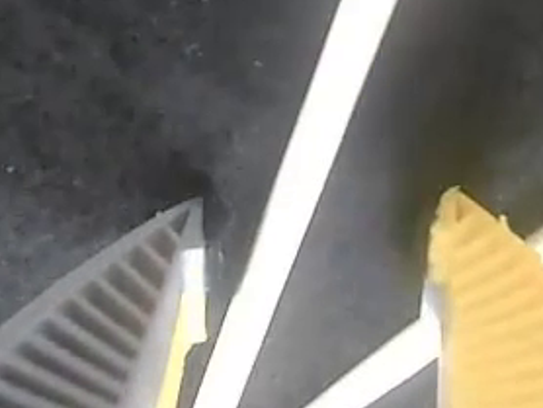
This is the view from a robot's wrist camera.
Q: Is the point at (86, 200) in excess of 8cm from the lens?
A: yes
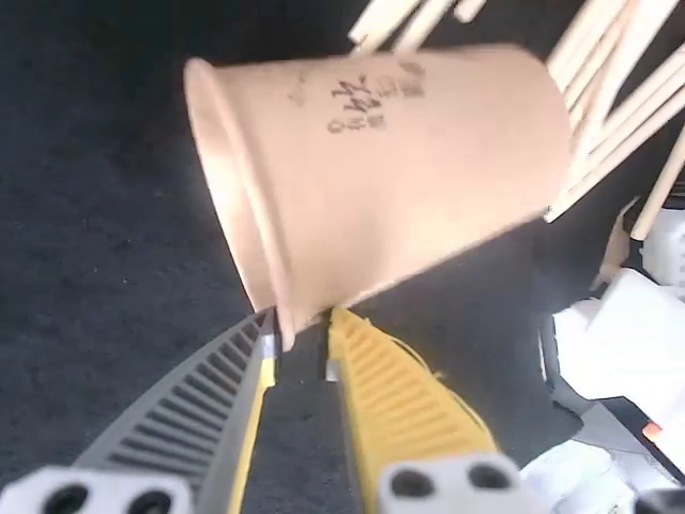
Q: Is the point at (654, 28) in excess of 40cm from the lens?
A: no
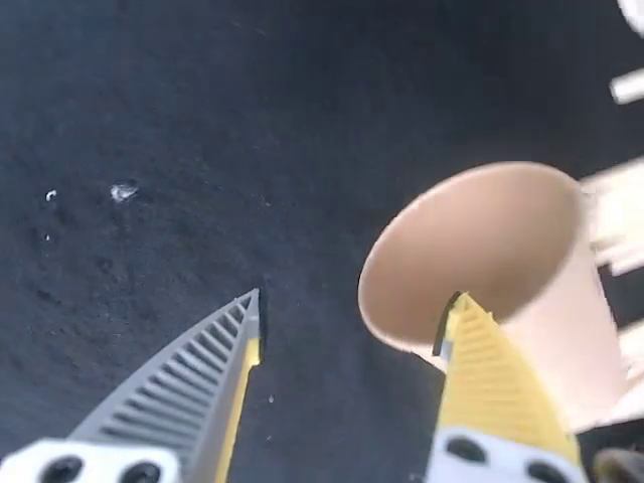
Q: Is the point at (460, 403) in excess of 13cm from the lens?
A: no
